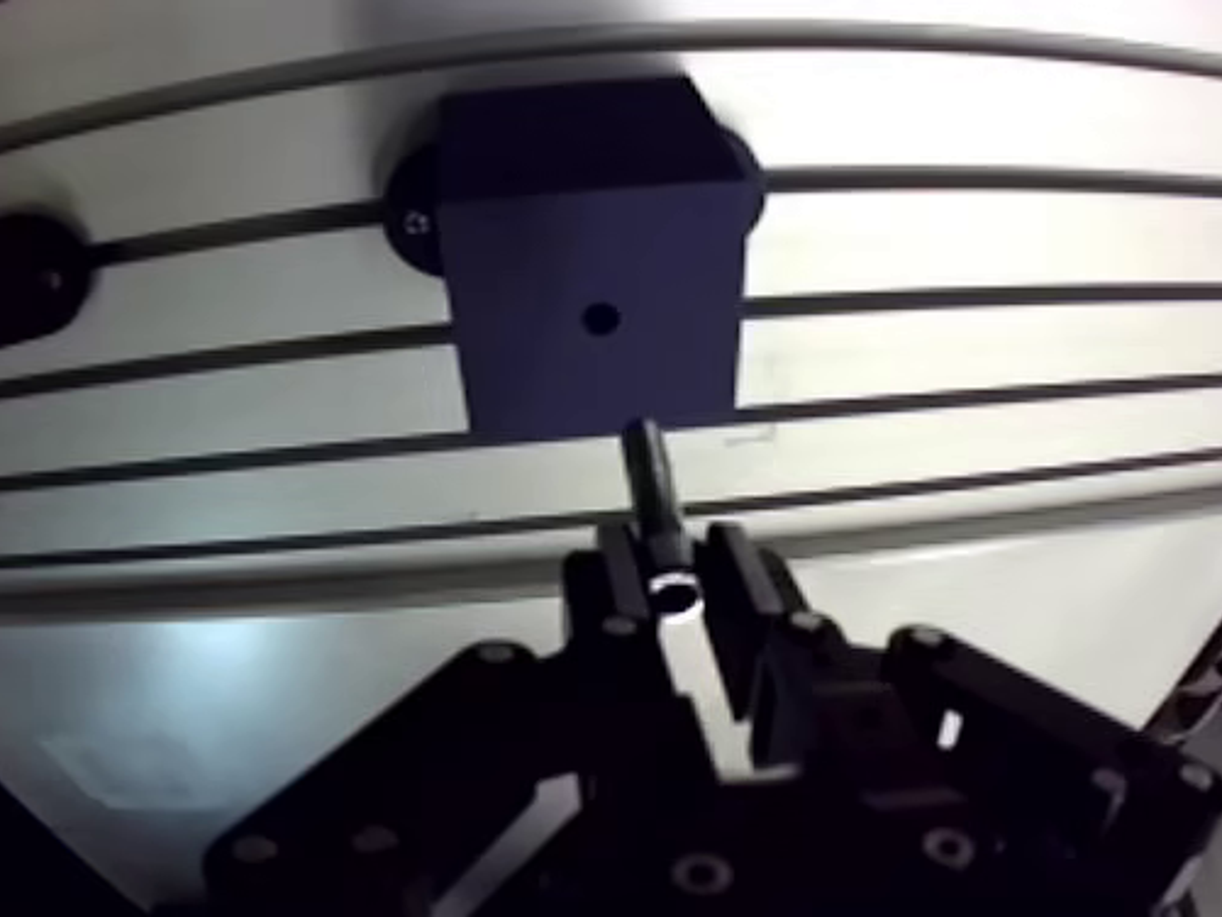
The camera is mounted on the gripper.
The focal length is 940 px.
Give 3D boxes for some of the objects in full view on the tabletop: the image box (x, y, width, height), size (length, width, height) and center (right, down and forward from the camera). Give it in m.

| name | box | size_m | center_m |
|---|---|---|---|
| dark blue box | [437, 78, 324, 363] | [0.076, 0.074, 0.072] | [-0.006, -0.061, 0.258] |

